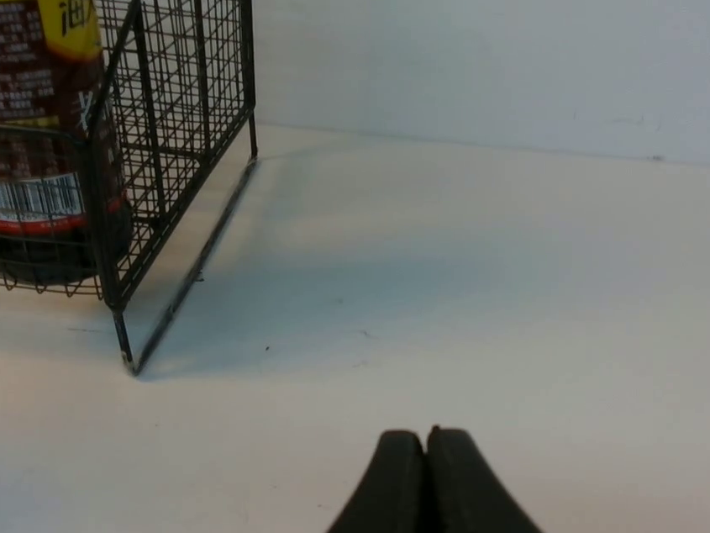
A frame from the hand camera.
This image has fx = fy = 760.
For the point at x=495, y=416 and the point at x=504, y=16, which is farther from the camera? Answer: The point at x=504, y=16.
Can you see the bottle? Return a boolean. Answer: True
